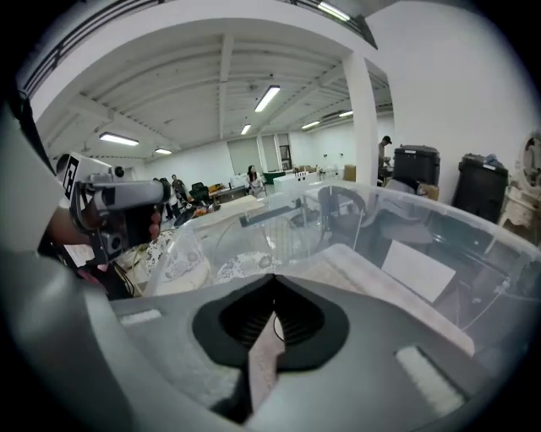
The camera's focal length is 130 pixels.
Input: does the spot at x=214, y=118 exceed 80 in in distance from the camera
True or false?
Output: true
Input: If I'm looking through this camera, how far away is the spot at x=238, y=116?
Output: approximately 322.5 cm
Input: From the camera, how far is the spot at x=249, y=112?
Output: approximately 318.6 cm
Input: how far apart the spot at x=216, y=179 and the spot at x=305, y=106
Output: approximately 441.3 cm
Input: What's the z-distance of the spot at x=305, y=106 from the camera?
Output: approximately 333.5 cm
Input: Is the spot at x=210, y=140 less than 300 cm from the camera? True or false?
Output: false
